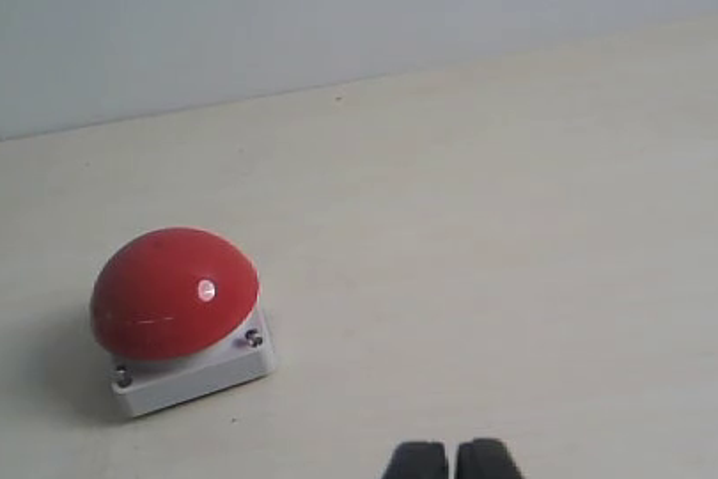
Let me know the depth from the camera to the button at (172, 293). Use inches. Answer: About 17.5 inches.
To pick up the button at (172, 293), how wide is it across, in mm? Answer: About 87 millimeters.
